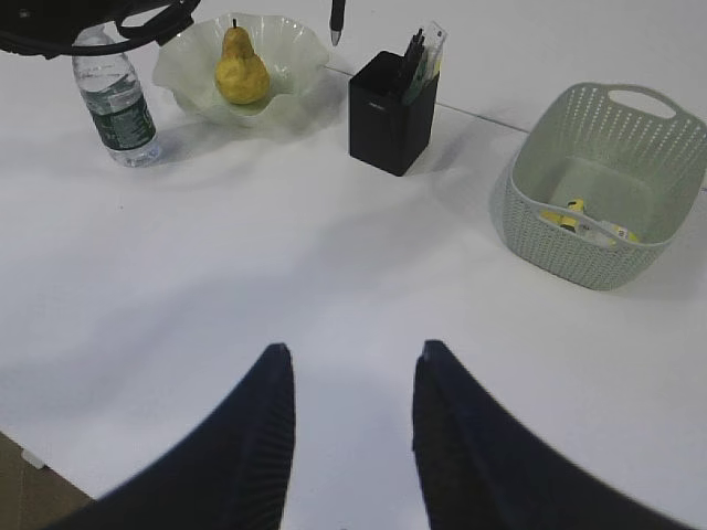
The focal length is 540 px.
### For the pear @ (241, 72), the stationary target, which direction must the pen holder @ (389, 131) be moved horizontally in the image?
left

### Across the image, toward the basket @ (634, 165), which way does the pear @ (241, 72) need to go? Left or right?
right

### Is the pear @ (241, 72) too wide for the jaws at an opening of 7 centimetres? Reply YES or NO.
NO

### If the robot picked up the basket @ (634, 165), which way would it have to carry it in the image to reach the pear @ (241, 72), down or up?
up

